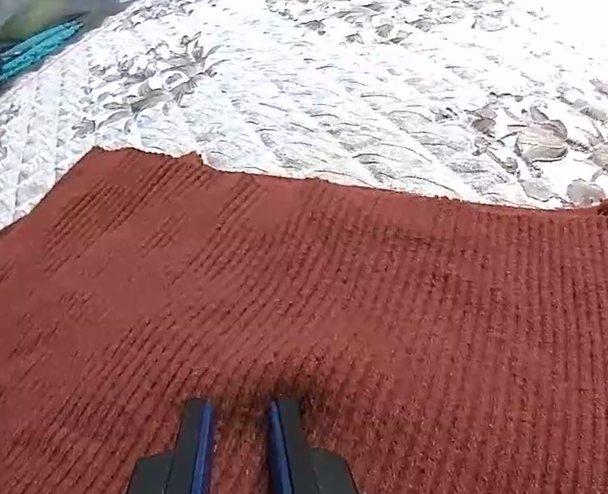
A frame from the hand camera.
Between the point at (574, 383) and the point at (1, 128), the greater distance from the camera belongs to the point at (1, 128).
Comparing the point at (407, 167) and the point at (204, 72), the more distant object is the point at (204, 72).
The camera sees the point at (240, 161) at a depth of 0.248 meters.
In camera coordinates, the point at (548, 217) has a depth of 0.166 meters.
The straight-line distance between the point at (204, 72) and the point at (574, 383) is 0.324 meters.
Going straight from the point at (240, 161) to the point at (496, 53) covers 0.180 meters.
